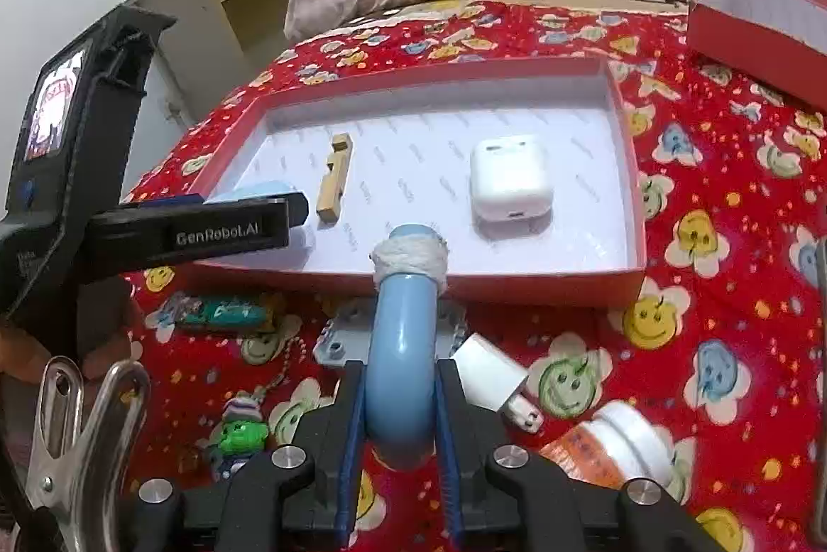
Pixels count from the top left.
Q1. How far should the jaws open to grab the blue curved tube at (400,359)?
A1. 1.8 centimeters

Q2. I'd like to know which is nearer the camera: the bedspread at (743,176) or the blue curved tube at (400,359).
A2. the blue curved tube

